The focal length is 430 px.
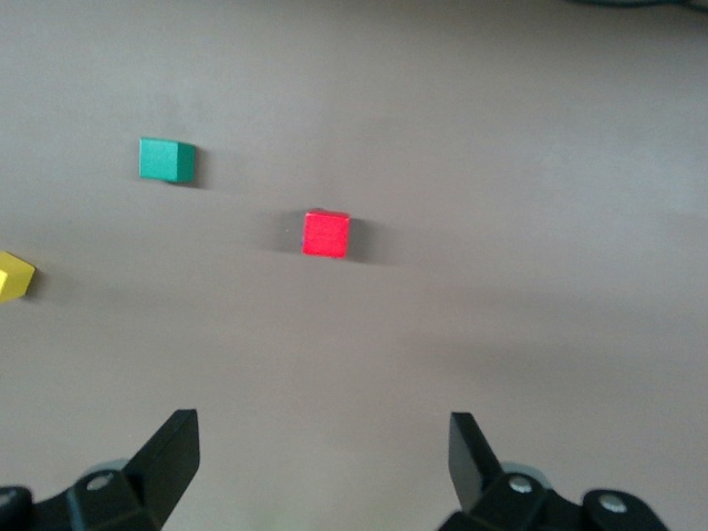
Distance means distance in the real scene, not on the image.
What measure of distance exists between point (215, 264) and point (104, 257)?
15.9cm

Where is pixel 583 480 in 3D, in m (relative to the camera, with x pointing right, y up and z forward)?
(0.348, -0.328, 0.651)

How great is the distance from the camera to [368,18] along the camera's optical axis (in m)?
0.530

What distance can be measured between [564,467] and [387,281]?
1.309 feet

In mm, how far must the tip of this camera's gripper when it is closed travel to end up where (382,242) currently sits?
436

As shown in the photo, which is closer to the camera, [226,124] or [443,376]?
[226,124]

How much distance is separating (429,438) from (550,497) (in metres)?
0.580

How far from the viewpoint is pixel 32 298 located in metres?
0.617

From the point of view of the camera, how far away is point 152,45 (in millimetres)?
543

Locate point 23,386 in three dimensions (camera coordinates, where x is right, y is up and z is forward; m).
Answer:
(-0.507, -0.182, 0.645)

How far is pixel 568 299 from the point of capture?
59.5cm

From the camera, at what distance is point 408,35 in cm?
53.3

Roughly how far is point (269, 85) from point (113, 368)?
1.539ft

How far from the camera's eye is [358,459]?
25.77 inches

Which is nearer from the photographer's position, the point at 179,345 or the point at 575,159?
the point at 575,159

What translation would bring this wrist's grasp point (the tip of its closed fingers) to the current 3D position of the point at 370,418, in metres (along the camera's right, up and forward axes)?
(0.031, -0.167, 0.476)

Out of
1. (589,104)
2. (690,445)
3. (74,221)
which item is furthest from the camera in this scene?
(690,445)

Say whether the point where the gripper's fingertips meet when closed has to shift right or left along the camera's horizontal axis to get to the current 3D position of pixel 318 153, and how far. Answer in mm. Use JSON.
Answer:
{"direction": "left", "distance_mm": 40}

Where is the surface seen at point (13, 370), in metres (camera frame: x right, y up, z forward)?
(-0.518, -0.155, 0.640)

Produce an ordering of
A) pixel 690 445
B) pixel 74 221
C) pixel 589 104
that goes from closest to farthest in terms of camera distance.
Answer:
pixel 589 104, pixel 74 221, pixel 690 445

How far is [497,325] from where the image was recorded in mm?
605

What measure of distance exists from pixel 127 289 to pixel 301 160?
31.1cm

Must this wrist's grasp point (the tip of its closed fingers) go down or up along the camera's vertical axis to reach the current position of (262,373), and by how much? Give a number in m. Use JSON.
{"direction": "down", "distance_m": 0.097}

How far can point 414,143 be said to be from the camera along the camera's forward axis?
560mm

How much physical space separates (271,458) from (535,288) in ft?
1.539

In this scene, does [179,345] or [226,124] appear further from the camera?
[179,345]

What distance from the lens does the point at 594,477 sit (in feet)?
2.130
